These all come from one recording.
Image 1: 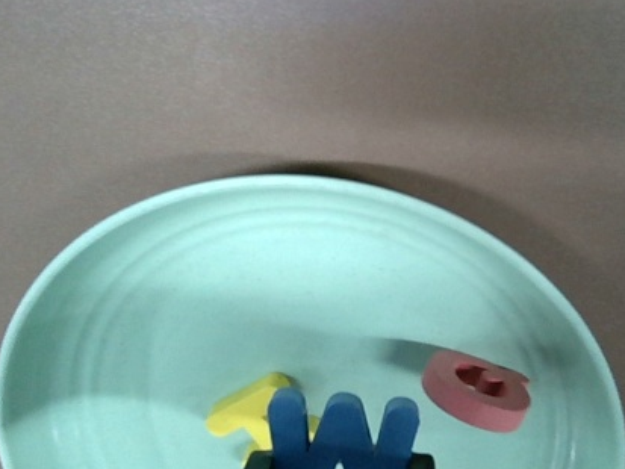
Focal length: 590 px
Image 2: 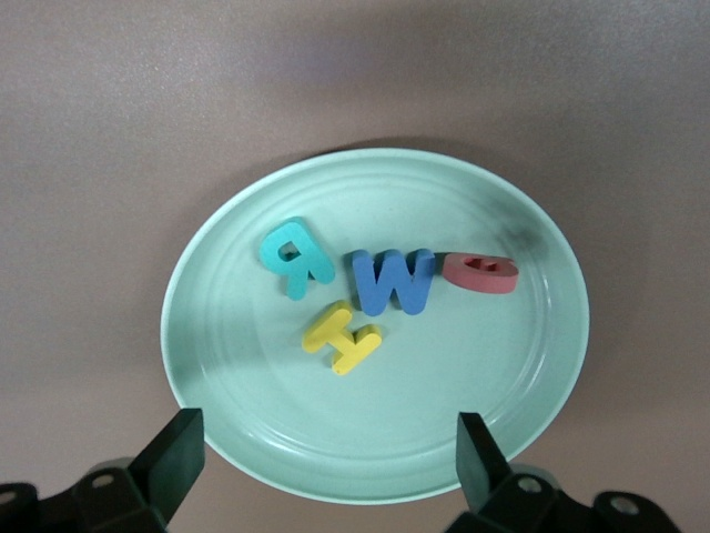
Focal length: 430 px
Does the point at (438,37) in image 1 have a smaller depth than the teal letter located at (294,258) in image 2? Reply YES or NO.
YES.
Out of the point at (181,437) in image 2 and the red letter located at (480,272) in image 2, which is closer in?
The point at (181,437) in image 2.
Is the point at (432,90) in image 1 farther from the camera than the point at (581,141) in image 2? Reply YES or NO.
NO.
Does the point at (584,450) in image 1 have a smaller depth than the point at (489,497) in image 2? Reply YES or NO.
NO.
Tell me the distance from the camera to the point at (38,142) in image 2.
0.182 m.
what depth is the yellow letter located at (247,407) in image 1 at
0.195 m.
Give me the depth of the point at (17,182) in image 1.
0.192 m.
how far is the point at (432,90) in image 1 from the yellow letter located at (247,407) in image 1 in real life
0.116 m.
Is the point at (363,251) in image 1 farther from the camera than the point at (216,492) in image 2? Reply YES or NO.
NO.
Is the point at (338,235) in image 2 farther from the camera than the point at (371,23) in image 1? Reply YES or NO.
YES.
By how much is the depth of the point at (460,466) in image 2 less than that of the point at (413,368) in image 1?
0.044 m.
